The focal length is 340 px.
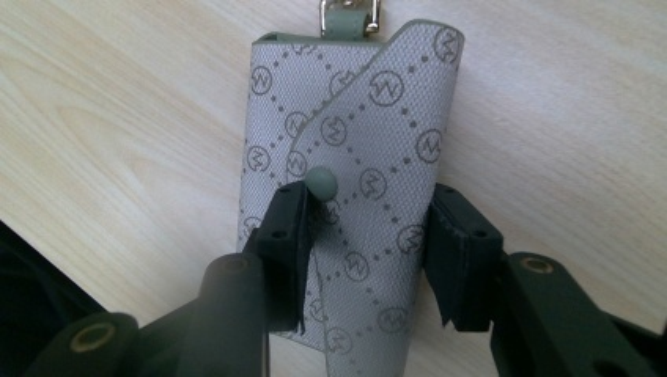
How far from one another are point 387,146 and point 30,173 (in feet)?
0.557

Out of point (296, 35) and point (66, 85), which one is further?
point (66, 85)

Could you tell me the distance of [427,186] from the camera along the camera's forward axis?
79 mm

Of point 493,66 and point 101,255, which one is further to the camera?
point 101,255

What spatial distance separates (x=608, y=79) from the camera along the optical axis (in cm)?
9.4

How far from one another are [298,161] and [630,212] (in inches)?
3.79

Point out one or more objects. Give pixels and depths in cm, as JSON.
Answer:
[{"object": "grey patterned key pouch", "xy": [370, 126], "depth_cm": 8.8}]

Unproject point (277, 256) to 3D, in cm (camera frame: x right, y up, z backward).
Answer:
(-1.1, -1.4, -7.1)

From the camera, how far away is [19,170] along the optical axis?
160mm

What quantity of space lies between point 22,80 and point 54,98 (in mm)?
18

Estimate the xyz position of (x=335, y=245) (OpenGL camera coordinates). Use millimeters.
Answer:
(1, -14, -84)

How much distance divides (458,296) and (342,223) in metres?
0.030

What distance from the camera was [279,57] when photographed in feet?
0.316

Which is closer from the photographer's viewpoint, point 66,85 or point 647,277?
point 647,277

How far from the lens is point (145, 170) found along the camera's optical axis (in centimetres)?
14.0

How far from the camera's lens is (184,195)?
0.137 m

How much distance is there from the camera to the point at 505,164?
10.4 cm

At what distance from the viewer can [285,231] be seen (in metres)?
0.071
